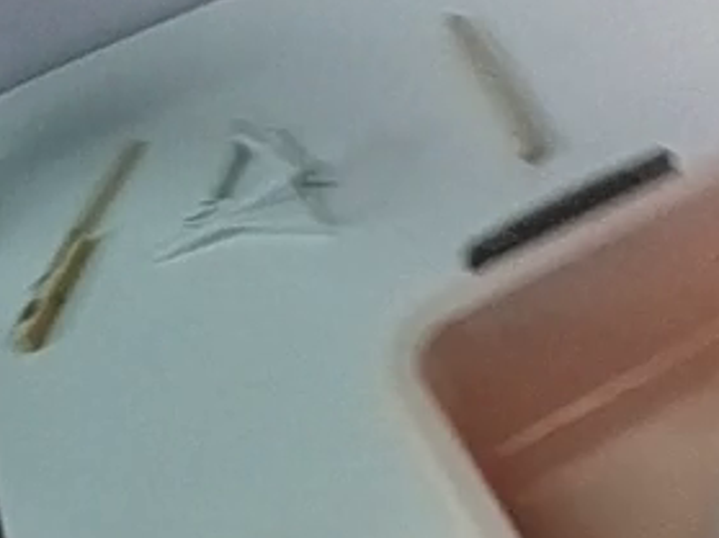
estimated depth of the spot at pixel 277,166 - 22.3 in
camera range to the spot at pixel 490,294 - 11.9 in
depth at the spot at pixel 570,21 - 24.7 in
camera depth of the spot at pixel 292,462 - 17.1 in
